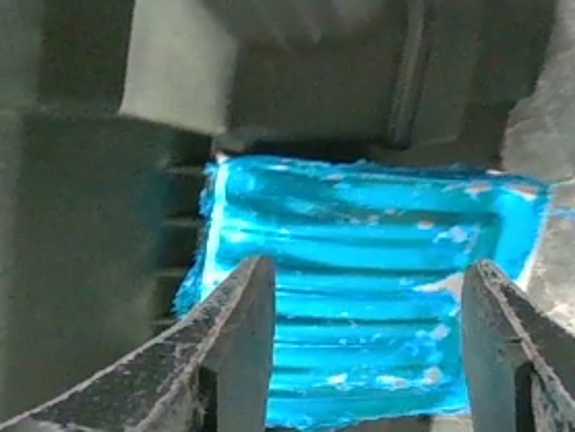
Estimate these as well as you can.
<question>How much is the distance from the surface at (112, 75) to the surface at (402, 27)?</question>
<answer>A string stretched from the surface at (112, 75) to the surface at (402, 27) would measure 0.064 m.</answer>
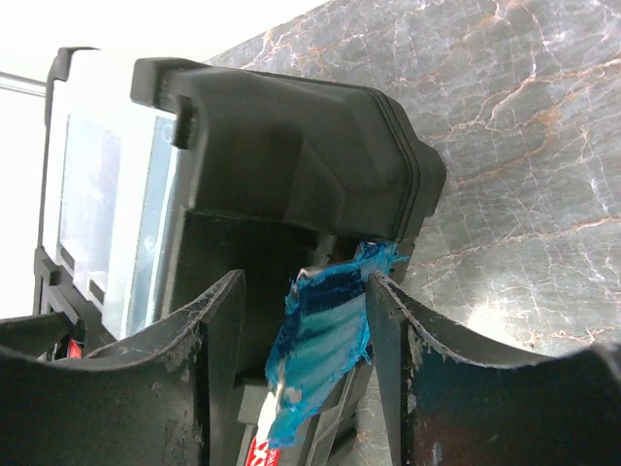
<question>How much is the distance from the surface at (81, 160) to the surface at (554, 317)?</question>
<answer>A string stretched from the surface at (81, 160) to the surface at (554, 317) would measure 0.288 m.</answer>
